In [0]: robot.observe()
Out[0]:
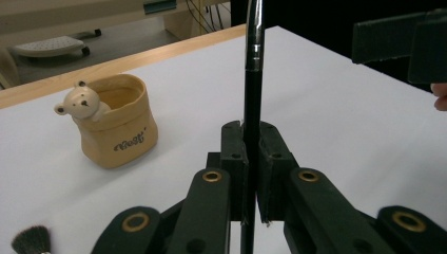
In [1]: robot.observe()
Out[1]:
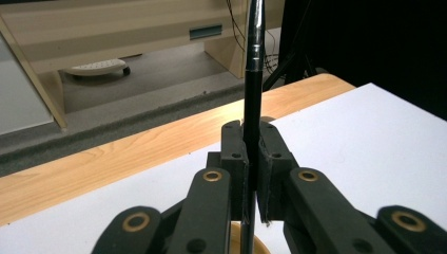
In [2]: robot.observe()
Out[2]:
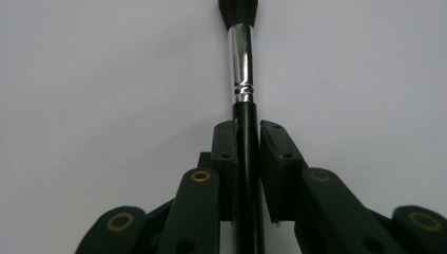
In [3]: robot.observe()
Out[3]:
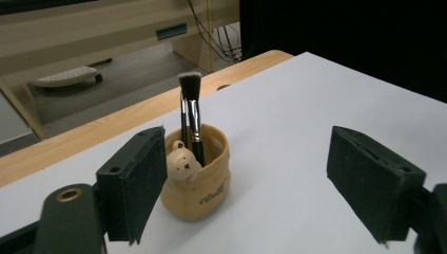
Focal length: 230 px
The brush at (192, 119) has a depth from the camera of 25.4 cm.
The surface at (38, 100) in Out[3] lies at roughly 157.1 cm from the camera.
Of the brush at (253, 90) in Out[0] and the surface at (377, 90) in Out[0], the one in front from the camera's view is the brush at (253, 90) in Out[0].
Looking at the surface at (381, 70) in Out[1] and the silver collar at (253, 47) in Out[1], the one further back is the surface at (381, 70) in Out[1].
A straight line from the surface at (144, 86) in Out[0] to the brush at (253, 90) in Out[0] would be 19.1 cm long.
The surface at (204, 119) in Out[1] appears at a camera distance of 39.6 cm.
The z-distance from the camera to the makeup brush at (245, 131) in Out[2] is 9.3 cm.
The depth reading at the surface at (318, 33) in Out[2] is 13.4 cm.
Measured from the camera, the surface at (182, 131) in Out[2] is 11.6 cm away.
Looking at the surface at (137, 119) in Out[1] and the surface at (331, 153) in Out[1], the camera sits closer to the surface at (331, 153) in Out[1].
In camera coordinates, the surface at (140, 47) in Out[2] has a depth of 13.3 cm.
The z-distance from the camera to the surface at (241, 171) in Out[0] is 7.9 cm.
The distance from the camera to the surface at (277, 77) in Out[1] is 143.3 cm.
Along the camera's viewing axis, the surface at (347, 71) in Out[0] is 42.8 cm out.
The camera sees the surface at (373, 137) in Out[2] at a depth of 11.3 cm.
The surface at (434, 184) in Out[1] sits 27.8 cm from the camera.
